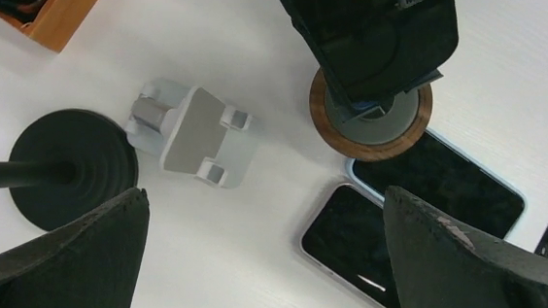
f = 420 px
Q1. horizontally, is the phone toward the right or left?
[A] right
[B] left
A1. [A] right

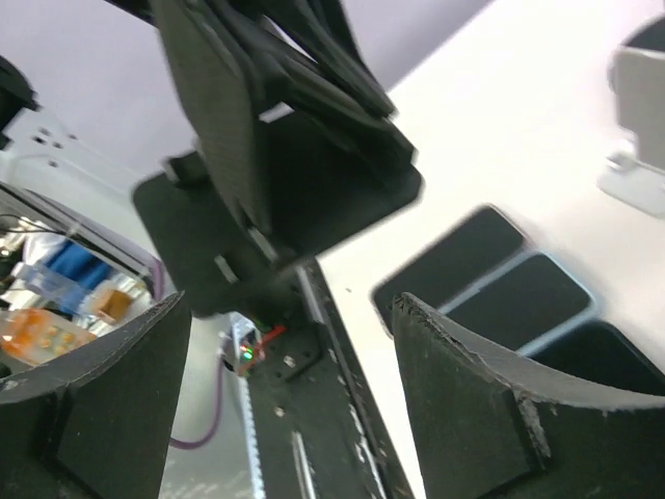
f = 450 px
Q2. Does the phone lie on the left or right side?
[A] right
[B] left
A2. [A] right

